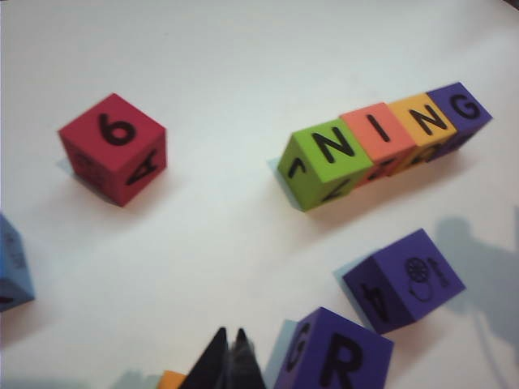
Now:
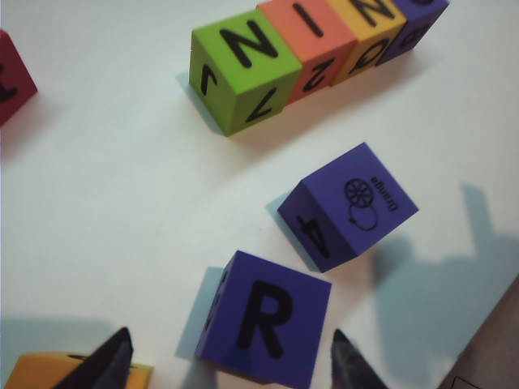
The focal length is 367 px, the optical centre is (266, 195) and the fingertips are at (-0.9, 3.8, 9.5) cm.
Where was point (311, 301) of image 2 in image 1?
[377, 355]
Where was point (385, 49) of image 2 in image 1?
[436, 151]
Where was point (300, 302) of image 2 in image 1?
[369, 355]
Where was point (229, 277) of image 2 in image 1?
[314, 328]
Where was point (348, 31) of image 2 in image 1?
[409, 138]
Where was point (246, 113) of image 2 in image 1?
[323, 195]
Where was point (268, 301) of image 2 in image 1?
[344, 351]
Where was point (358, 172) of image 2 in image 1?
[417, 252]
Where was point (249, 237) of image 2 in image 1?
[319, 297]
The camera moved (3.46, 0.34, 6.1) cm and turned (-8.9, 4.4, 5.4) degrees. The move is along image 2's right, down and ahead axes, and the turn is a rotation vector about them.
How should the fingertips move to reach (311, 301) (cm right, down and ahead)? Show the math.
In image 1: (377, 355)
Lens distortion: small
With the camera's turn undone = (377, 355) rotated by (8.9, -4.4, -5.4) degrees = (353, 280)
Parallax in x = 353 - 311 = 42 px
Pixels from centre = 353 - 266 = 87 px
Depth = (focal length · move right - pixels from centre · move ahead) / parallax = (367 · 3.46 - 87 · 6.1) / 42 = (1269.82 - 530.7) / 42 = 739.12 / 42 = 17.6 cm
Right of the camera = (x - centre x) · depth / focal length = (311 - 266) · 17.6 / 367 = 2.2 cm
Down from the camera = (y - centre y) · depth / focal length = (301 - 195) · 17.6 / 367 = 5.1 cm
Offset = (right, down, depth) - fingertips = (2.2, 5.1, 17.6) - (-0.9, 3.8, 9.5) = (3.1, 1.3, 8.1) cm
Between the fingers? no
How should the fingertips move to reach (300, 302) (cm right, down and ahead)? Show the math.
In image 1: (369, 355)
Lens distortion: small
With the camera's turn undone = (369, 355) rotated by (8.9, -4.4, -5.4) degrees = (346, 281)
Parallax in x = 346 - 300 = 46 px
Pixels from centre = 346 - 266 = 80 px
Depth = (focal length · move right - pixels from centre · move ahead) / parallax = (367 · 3.46 - 80 · 6.1) / 46 = (1269.82 - 488) / 46 = 781.82 / 46 = 17.0 cm
Right of the camera = (x - centre x) · depth / focal length = (300 - 266) · 17.0 / 367 = 1.6 cm
Down from the camera = (y - centre y) · depth / focal length = (302 - 195) · 17.0 / 367 = 5.0 cm
Offset = (right, down, depth) - fingertips = (1.6, 5.0, 17.0) - (-0.9, 3.8, 9.5) = (2.5, 1.2, 7.5) cm
Between the fingers? no
